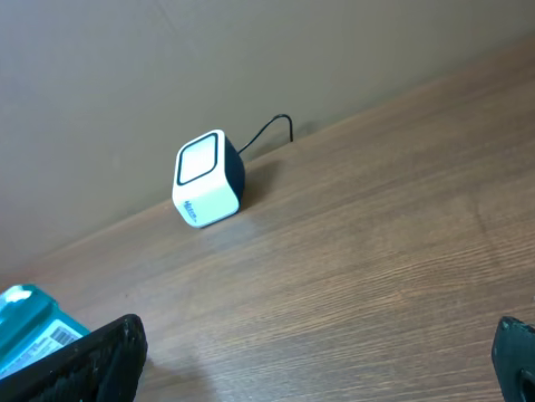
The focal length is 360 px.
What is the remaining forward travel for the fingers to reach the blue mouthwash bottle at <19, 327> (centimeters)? 14.3cm.
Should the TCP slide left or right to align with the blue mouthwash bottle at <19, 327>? Left.
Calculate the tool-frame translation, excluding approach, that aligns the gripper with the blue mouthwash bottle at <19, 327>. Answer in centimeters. 24.0cm left and 13.9cm down.
